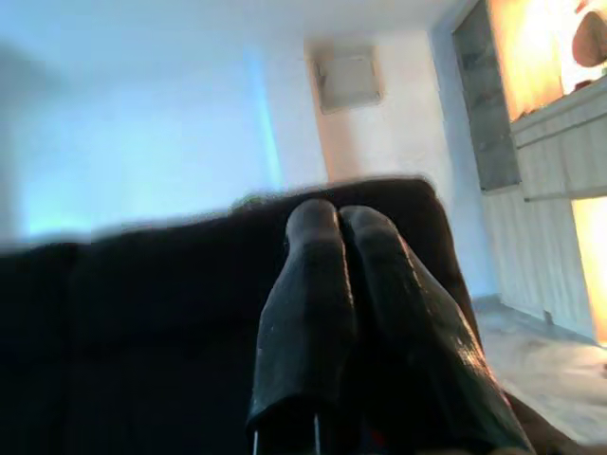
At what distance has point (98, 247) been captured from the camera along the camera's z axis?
698 millimetres

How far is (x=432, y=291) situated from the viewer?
0.063 metres

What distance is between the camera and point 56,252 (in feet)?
2.323

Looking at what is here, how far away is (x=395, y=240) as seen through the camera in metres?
0.073

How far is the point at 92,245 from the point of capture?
0.708 meters
